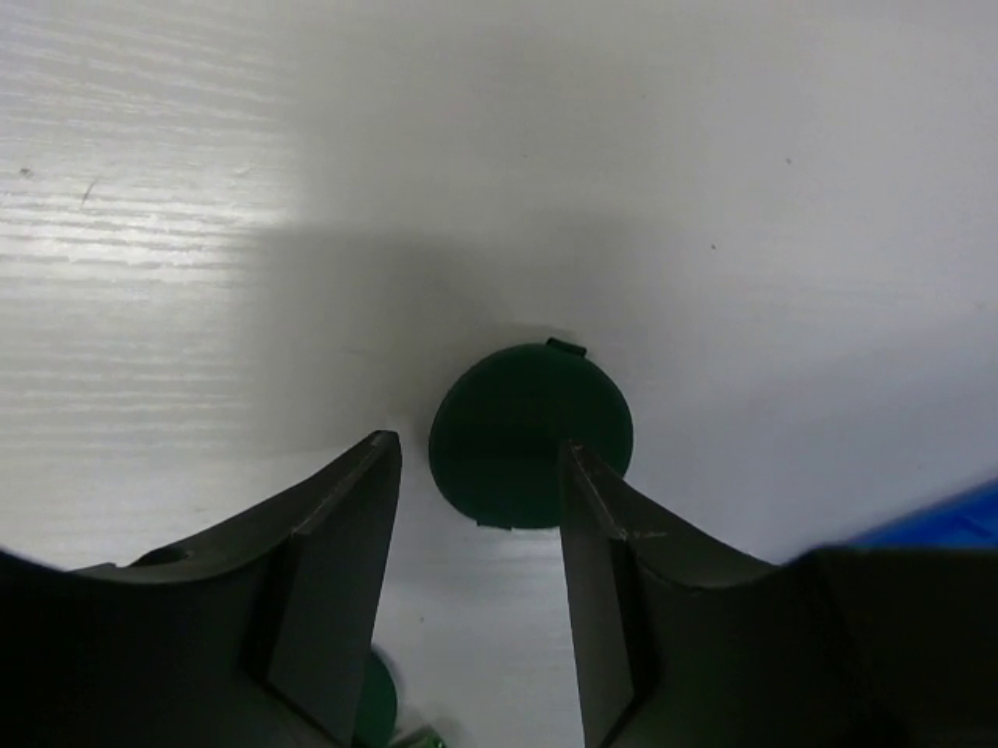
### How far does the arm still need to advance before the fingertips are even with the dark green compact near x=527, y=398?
About 1.1 cm.

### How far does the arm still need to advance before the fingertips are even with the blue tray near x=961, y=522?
About 0.9 cm.

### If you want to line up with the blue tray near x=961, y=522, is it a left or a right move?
Right.

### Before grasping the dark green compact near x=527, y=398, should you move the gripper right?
Yes.

